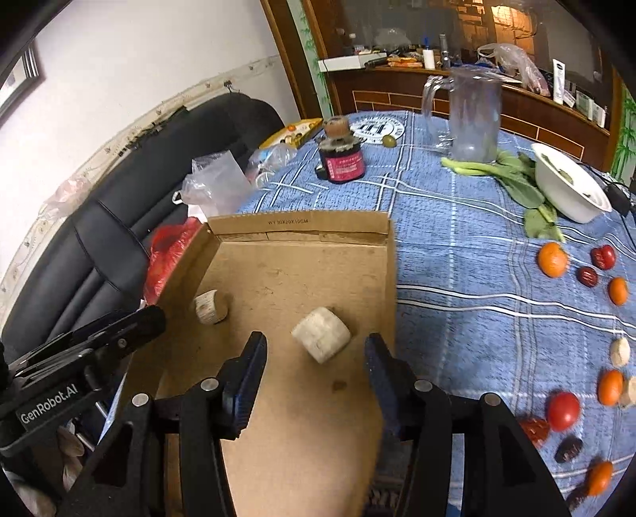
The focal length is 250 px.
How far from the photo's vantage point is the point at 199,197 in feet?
1.89

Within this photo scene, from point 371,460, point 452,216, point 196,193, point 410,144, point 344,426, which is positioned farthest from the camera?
point 196,193

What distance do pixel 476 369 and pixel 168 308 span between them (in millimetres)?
277

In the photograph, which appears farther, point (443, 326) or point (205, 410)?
point (443, 326)

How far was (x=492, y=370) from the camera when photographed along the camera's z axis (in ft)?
0.45

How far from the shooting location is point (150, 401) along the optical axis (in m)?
0.06

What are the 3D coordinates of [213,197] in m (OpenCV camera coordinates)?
(-0.261, -0.201, 0.572)

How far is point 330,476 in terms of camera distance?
0.12m

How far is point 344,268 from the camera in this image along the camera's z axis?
0.726ft

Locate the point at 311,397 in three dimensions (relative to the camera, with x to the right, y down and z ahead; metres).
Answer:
(-0.002, 0.088, 0.160)

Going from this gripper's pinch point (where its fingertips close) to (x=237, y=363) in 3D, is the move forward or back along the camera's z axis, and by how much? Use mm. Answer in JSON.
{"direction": "back", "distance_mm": 39}

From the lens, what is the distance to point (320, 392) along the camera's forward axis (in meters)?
0.16

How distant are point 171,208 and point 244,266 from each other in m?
0.77

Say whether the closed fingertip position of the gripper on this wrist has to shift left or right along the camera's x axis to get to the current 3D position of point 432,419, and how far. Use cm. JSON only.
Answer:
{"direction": "right", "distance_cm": 3.4}

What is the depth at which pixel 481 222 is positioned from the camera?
21.7 centimetres

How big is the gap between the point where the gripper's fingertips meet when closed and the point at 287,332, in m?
0.07

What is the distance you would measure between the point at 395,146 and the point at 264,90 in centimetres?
121.9

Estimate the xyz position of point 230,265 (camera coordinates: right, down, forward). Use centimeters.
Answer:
(-9.2, -0.9, 25.6)

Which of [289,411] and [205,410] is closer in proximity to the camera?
[205,410]

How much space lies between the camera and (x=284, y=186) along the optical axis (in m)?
0.33

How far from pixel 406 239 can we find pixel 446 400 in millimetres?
188

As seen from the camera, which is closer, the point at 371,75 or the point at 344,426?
the point at 344,426

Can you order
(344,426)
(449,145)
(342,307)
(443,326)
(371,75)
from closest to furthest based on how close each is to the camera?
(344,426) < (443,326) < (342,307) < (449,145) < (371,75)

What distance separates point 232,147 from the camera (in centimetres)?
92.4

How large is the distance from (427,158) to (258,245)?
0.28m

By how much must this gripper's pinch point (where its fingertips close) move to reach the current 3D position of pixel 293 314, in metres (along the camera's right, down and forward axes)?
(-0.019, -0.003, 0.074)

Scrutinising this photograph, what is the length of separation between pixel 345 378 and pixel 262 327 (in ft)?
0.27
